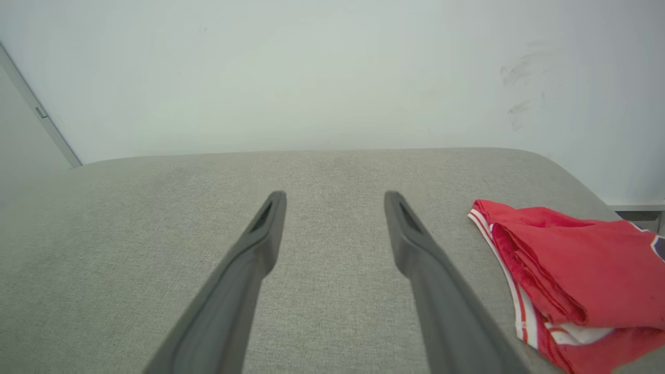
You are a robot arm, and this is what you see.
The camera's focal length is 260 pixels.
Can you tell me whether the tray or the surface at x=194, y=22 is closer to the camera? I can't find the tray in this picture.
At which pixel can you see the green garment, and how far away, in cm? I can't find the green garment in this picture.
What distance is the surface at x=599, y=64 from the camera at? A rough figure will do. ~54 cm.
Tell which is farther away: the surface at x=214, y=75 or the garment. The surface at x=214, y=75.
